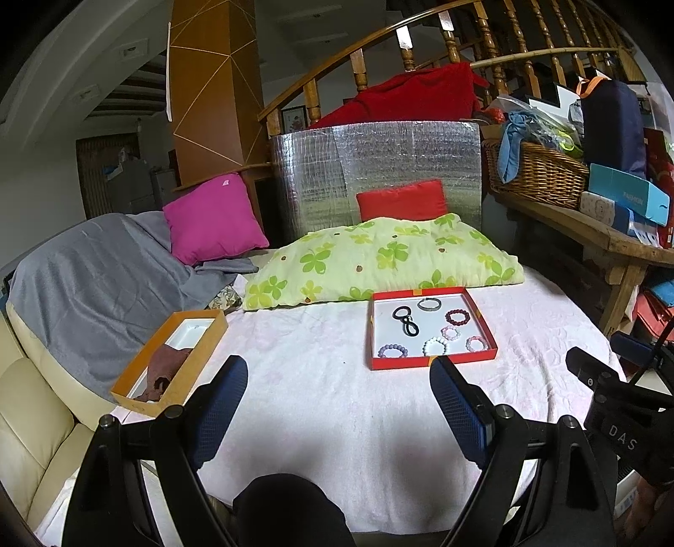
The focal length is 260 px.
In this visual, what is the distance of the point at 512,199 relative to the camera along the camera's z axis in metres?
0.83

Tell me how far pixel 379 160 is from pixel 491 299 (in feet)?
2.69

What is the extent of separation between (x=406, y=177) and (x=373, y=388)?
1.01 metres

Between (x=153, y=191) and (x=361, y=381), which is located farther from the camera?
(x=153, y=191)

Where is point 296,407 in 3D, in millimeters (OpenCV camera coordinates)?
(-74, 219, 440)

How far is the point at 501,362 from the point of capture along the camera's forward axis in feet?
1.44

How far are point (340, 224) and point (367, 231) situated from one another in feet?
1.47

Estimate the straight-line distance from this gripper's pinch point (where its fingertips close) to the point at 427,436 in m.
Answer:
0.33

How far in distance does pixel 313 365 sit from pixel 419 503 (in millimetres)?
353

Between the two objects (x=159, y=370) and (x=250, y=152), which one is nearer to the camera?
(x=159, y=370)

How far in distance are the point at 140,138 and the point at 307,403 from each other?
17.181ft

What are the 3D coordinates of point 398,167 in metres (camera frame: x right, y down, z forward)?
(0.292, -0.575, 1.105)

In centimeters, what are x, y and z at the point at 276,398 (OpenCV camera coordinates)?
(-11.6, 21.3, 46.1)

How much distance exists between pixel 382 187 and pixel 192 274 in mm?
919

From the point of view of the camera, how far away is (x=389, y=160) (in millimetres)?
1095

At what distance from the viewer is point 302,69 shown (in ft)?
10.71

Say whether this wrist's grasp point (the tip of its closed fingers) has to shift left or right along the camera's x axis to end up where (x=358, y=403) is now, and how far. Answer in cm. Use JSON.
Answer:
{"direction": "right", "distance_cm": 3.9}

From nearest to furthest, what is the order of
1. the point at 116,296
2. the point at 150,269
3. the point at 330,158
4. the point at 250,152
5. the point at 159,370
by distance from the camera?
the point at 159,370 → the point at 116,296 → the point at 150,269 → the point at 250,152 → the point at 330,158

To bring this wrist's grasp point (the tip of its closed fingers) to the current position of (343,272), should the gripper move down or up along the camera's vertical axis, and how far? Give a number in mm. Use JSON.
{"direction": "up", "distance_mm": 82}

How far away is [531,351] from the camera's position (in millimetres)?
442

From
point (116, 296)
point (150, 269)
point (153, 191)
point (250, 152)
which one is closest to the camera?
point (116, 296)

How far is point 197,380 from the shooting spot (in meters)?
0.52

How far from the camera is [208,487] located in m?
0.28

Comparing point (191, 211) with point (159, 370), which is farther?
point (191, 211)

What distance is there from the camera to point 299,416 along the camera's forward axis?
421 mm

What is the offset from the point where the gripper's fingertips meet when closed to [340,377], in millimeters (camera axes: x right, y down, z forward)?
(7, 141, 364)

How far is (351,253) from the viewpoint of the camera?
2.505ft
